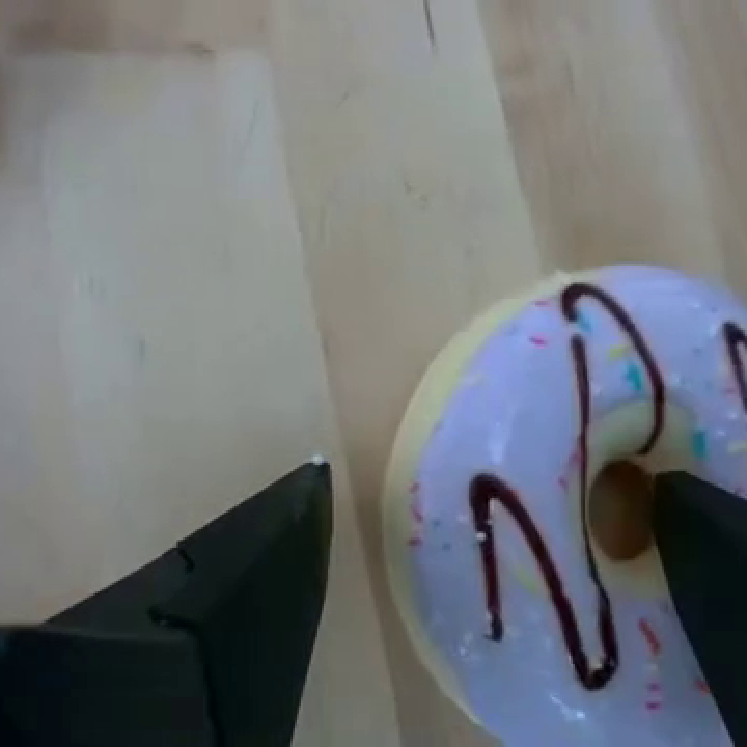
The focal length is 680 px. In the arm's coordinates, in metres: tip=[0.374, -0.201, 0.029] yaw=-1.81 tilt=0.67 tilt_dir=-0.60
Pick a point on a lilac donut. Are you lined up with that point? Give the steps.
Lilac donut: at (633, 488)
Where the gripper would land if it went straight down: (504, 496)
Gap right in the image: about 0.018 m
Gap up in the image: about 0.001 m
Image right, in the arm's axes = (cos(yaw), sin(yaw)) = (cos(-1.81), sin(-1.81)) = (-0.237, -0.972)
Image up, in the arm's axes = (-sin(yaw), cos(yaw)) = (0.972, -0.237)
Move = gap right * image right + gap up * image up = 0.018 * (-0.237, -0.972) + 0.001 * (0.972, -0.237) = (-0.003, -0.018) m
Goal = tip + move = (0.374, -0.201) + (-0.003, -0.018) = (0.371, -0.219) m
Length of the move = sqrt((-0.003)^2 + (-0.018)^2) = 0.018 m
Lined up (within 0.02 m)? 0.018 < 0.02, so yes
